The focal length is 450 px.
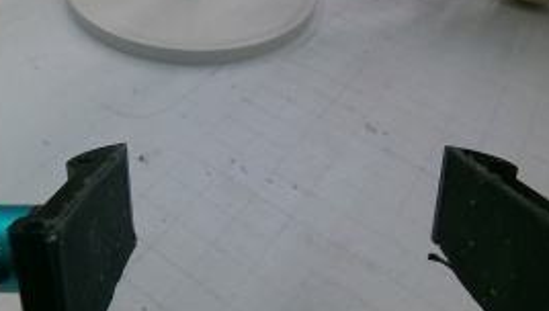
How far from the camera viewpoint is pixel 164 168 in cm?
25.0

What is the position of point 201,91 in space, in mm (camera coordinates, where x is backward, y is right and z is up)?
(-295, -49, 43)

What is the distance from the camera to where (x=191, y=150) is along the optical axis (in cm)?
26.1

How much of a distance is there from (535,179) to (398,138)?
86mm

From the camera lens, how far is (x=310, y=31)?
0.36 m

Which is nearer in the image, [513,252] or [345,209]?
[513,252]

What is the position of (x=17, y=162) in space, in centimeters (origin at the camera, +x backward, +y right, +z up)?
(-23.7, -14.4, -0.4)

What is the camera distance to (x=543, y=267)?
7.5 cm

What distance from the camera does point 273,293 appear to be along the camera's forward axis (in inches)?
8.35

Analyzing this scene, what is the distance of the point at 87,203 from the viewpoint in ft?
0.25

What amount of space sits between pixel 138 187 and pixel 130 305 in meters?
0.07

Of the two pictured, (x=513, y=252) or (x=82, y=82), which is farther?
(x=82, y=82)

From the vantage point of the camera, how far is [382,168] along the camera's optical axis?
0.897 ft

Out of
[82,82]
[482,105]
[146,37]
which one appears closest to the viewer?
[82,82]

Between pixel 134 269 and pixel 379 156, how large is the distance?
0.521 ft

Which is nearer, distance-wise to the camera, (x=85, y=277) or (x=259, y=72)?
(x=85, y=277)

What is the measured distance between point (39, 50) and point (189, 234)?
184 mm

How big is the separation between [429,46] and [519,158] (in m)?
0.12

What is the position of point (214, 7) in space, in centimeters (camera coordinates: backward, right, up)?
(-34.3, -4.8, 11.6)

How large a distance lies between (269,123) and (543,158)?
0.18 metres

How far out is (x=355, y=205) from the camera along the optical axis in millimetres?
253

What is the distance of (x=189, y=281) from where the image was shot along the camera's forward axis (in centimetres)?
20.9

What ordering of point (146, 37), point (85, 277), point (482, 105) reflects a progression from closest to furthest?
point (85, 277) → point (146, 37) → point (482, 105)
